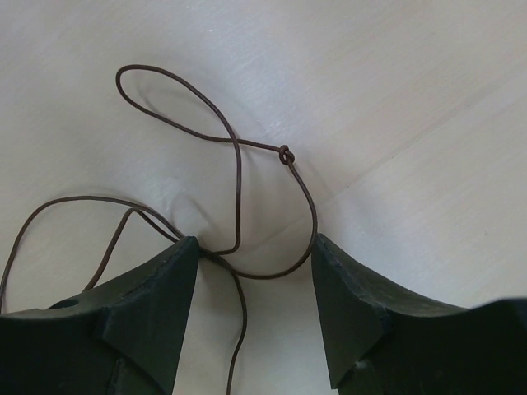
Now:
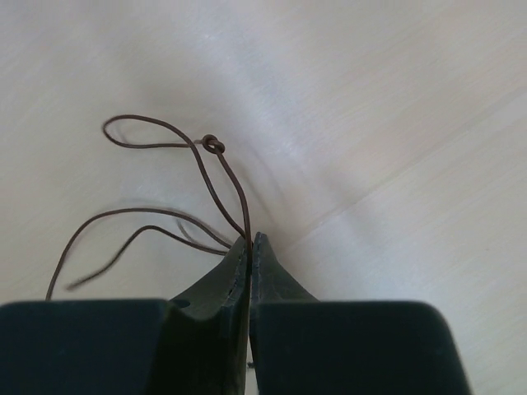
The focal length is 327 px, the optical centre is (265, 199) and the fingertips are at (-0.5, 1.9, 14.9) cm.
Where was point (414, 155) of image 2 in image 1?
[410, 136]
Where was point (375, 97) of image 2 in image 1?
[370, 72]
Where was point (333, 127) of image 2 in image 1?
[324, 106]
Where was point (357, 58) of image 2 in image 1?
[352, 30]
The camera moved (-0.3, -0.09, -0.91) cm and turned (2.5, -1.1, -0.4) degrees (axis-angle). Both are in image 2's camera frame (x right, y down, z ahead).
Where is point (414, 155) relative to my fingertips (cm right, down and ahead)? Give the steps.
Same point in image 1: (410, 136)
Lens distortion: small
Corrected for the turn = (410, 136) rotated by (-2.5, 1.1, 0.4) degrees = (417, 151)
Parallax in y = 151 - 155 = -4 px, too small to triangulate
Estimated depth ≈ 15.4 cm
Right of the camera = (x - centre x) × depth / focal length = (414 - 265) × 15.4 / 327 = 7.0 cm
Down from the camera = (y - centre y) × depth / focal length = (155 - 199) × 15.4 / 327 = -2.1 cm
Offset = (right, down, depth) - fingertips = (7.0, -2.1, 15.4) - (-0.5, 1.9, 14.9) = (7.5, -4.0, 0.5) cm
Between the fingers? no
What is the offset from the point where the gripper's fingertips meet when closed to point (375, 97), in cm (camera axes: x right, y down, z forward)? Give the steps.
Same point in image 1: (370, 72)
Lens distortion: small
Corrected for the turn = (370, 72) rotated by (-2.5, 1.1, 0.4) degrees = (376, 88)
Parallax in y = 88 - 97 = -9 px, too small to triangulate
Estimated depth ≈ 15.4 cm
Right of the camera ≈ 5.3 cm
Down from the camera ≈ -4.9 cm
Offset = (right, down, depth) - fingertips = (5.3, -4.9, 15.4) - (-0.5, 1.9, 14.9) = (5.8, -6.8, 0.5) cm
Between the fingers? no
